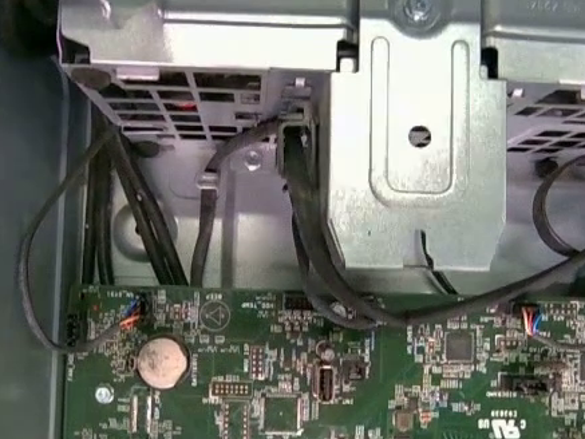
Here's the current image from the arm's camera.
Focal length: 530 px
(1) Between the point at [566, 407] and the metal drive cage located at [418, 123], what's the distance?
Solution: 15.5 centimeters
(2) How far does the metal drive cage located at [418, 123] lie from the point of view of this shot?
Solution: 14.5 centimeters
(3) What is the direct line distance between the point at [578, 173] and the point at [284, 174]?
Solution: 16.1 centimeters
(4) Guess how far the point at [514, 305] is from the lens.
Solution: 21.4 centimeters
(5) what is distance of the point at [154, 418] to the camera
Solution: 21.0 centimeters
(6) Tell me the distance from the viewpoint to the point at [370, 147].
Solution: 14.3 centimeters
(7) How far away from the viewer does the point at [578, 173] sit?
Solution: 25.1 centimeters
